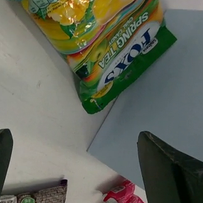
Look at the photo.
Check whether the end effector's approach axis comes within 40 millimetres of the yellow-green pouch at pixel column 97, row 17.
Answer:
Yes
